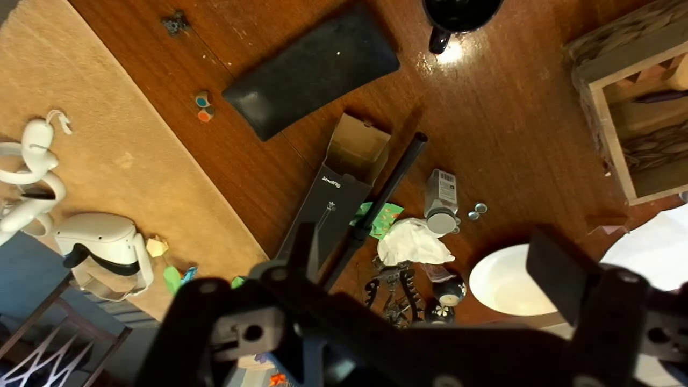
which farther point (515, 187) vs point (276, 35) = point (515, 187)
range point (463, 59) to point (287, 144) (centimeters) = 31.4
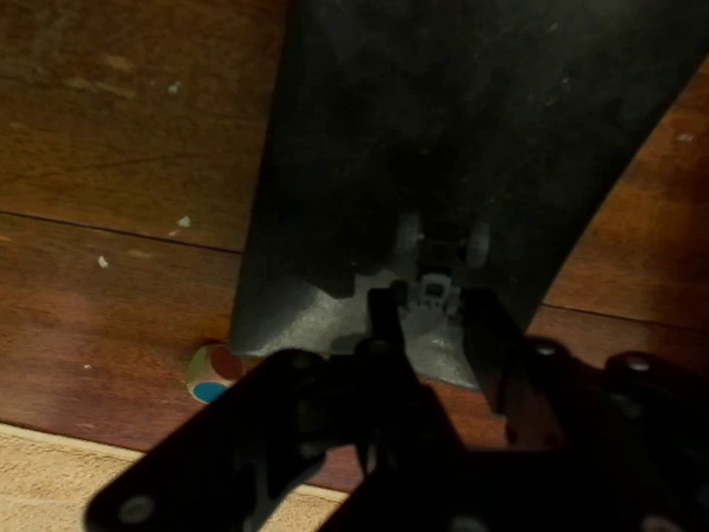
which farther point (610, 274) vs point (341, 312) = point (610, 274)
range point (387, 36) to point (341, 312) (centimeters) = 8.9
